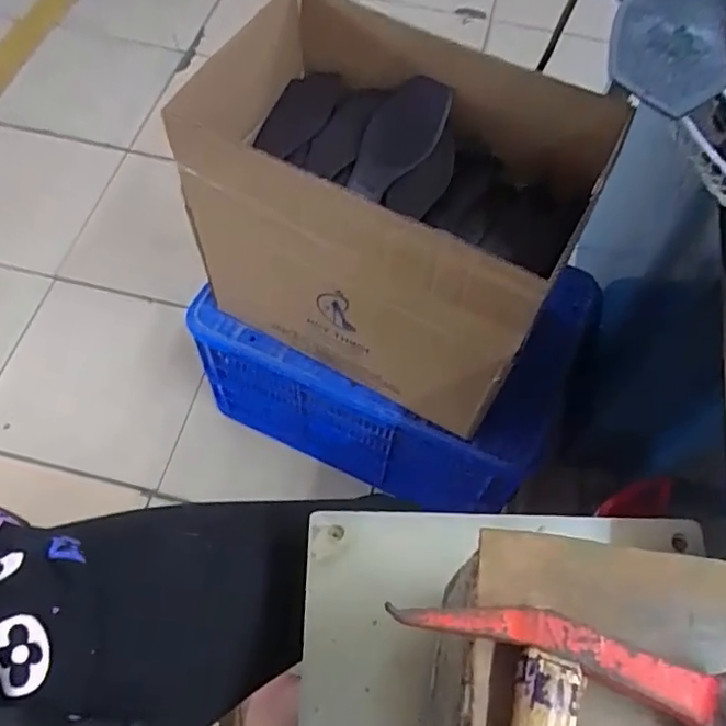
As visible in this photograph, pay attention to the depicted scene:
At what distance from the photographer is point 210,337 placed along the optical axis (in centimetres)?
95.8

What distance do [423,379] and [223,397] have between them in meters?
0.478

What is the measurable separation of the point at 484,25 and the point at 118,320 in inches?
49.68

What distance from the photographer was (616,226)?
1.324 metres

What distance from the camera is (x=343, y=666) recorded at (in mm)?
414

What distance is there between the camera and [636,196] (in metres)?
1.242

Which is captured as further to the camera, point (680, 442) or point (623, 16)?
point (680, 442)

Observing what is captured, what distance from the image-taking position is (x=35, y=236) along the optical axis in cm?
139.3

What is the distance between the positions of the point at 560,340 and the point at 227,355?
547mm

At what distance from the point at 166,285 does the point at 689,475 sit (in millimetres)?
1047

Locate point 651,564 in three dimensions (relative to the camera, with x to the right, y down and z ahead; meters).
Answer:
(0.138, 0.096, 0.300)

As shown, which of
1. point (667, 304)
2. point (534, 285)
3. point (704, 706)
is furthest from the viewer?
point (667, 304)

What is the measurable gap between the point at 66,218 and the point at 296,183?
1001 mm

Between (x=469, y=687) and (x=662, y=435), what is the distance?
0.727 metres

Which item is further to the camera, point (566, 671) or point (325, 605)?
point (325, 605)

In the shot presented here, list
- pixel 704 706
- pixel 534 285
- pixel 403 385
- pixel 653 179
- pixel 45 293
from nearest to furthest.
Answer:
pixel 704 706
pixel 534 285
pixel 403 385
pixel 653 179
pixel 45 293

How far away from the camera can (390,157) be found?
791 mm

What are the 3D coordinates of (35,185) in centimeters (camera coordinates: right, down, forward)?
(-76.5, -41.3, 147.1)

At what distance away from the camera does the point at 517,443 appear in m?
0.922

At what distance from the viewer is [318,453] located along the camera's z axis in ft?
3.831

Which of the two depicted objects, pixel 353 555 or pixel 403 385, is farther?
pixel 403 385

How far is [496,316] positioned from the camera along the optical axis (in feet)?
2.168

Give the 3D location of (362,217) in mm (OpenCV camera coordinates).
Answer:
(-1, -145, 633)
